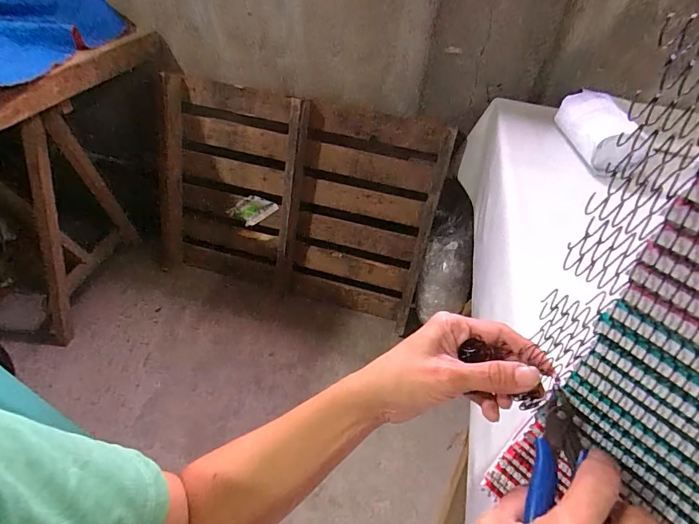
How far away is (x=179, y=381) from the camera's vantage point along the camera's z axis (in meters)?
1.284

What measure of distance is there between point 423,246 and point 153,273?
97.4 cm

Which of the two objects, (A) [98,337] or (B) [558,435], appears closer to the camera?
(B) [558,435]

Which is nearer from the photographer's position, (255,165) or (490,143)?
(490,143)

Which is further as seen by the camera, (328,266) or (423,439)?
(328,266)

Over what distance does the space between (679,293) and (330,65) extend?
4.041ft

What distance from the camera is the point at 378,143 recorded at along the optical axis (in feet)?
4.079

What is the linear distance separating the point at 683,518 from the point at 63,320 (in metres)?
1.586

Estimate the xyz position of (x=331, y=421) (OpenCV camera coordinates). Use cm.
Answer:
(-1.3, 11.6, 28.9)

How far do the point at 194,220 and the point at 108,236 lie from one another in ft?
0.931

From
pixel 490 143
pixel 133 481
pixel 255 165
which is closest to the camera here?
pixel 133 481

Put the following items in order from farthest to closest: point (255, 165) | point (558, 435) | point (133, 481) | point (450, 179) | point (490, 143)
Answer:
point (255, 165) > point (450, 179) > point (490, 143) > point (133, 481) > point (558, 435)

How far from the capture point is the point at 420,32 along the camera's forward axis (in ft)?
3.535

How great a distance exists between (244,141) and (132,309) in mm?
705

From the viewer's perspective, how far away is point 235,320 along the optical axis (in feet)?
4.718

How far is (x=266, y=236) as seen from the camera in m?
1.460

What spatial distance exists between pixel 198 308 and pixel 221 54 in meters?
0.869

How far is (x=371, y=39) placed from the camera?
1.120 metres

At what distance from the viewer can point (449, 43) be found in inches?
42.30

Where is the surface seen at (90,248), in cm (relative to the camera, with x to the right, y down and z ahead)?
(-86.2, -4.6, 132.1)

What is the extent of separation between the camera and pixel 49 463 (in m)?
0.221

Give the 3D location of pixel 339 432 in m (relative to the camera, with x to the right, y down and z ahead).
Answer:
(-0.007, 0.125, 0.291)

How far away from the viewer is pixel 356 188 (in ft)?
4.371
